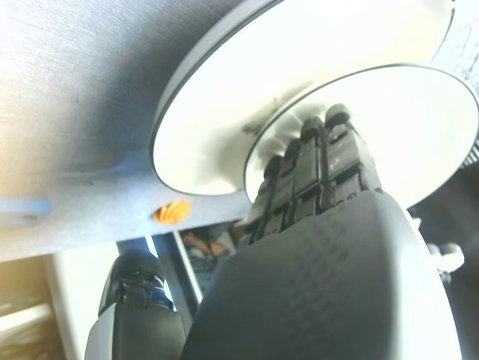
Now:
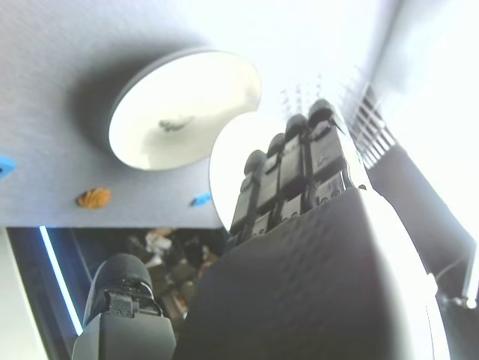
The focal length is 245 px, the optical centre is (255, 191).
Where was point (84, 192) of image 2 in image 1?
[159, 208]
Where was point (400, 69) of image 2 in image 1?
out of view
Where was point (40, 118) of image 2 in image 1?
[54, 148]
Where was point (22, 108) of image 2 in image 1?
[15, 141]
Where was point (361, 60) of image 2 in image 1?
out of view
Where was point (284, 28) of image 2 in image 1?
out of view
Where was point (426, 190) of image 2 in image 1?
out of view
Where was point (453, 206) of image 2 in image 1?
out of view
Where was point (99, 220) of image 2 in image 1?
[183, 225]
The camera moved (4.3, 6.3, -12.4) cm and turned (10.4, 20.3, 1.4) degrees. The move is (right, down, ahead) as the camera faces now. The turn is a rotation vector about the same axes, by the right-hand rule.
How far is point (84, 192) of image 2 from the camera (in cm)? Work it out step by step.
Match in image 1: (159, 208)
Lens distortion: small
Corrected for the turn = (159, 208) rotated by (-10.4, -20.3, -1.4) degrees = (31, 269)
Shift in y = 269 - 192 = 77 px
Pixels from centre = 269 - 191 = 78 px
Depth = (focal length * move down - pixels from centre * move ahead) / shift = (245 * 6.3 - 78 * (-12.4)) / 77 = (1543.5 - (-967.2)) / 77 = 2510.7 / 77 = 32.6 cm
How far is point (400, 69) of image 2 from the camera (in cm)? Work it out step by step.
Match in image 1: out of view, so can't triangulate
Depth by eye ≈ 46.0 cm
